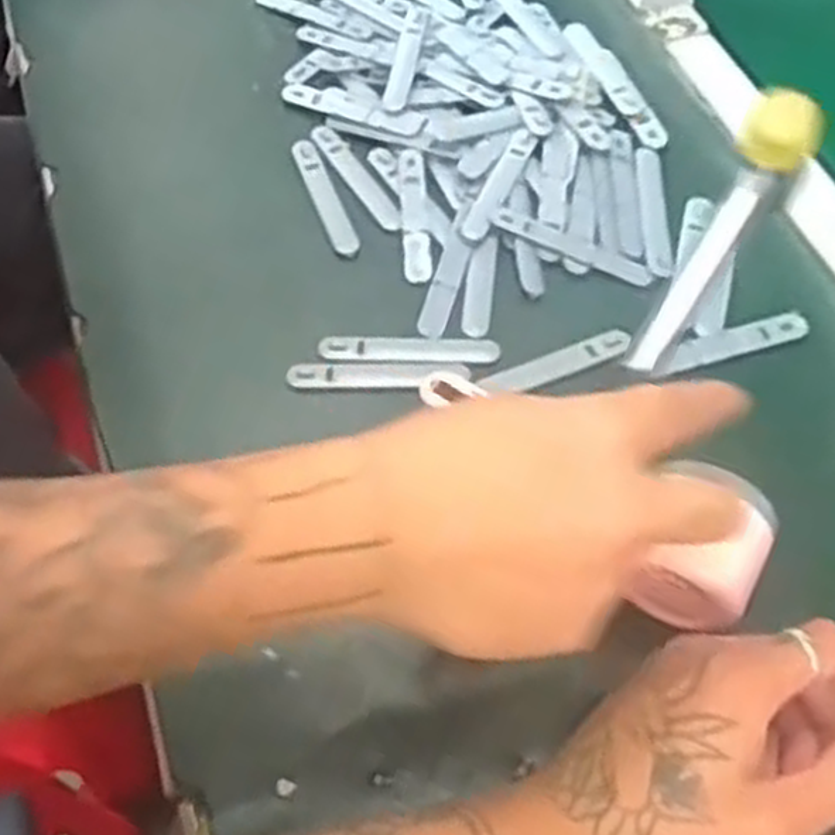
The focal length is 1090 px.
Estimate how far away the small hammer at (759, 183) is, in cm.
40.8
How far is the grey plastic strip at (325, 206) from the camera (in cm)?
65.4
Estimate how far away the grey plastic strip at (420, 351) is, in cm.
58.5
